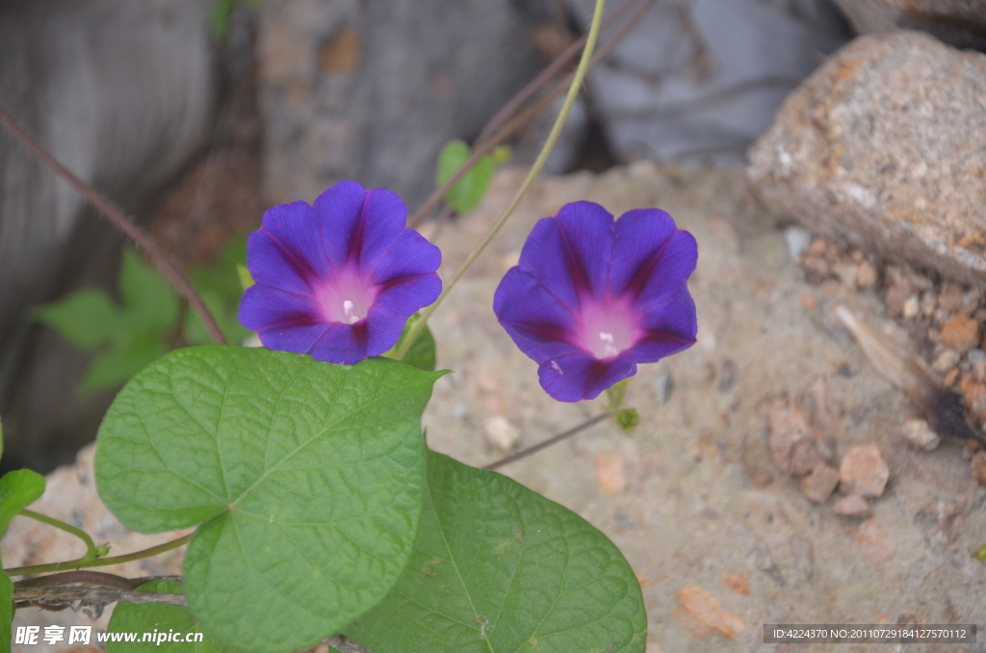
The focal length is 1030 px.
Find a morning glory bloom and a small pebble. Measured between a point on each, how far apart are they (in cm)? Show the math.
Morning glory bloom: at (600, 297), depth ≈ 26.0 cm
Small pebble: at (792, 439), depth ≈ 28.5 cm
Gap in the image plane ≈ 6.8 cm
Depth gap = 28.5 − 26.0 = 2.5 cm
Distance = √(gap in the image plane² + depth gap²) = √(6.8² + 2.5²) = 7.2 cm
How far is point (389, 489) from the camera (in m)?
0.22
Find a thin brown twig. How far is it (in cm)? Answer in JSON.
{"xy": [89, 595], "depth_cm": 24.2}
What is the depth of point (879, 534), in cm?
27.1
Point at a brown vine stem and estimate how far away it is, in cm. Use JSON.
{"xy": [547, 442], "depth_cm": 27.8}
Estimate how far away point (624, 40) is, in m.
0.41
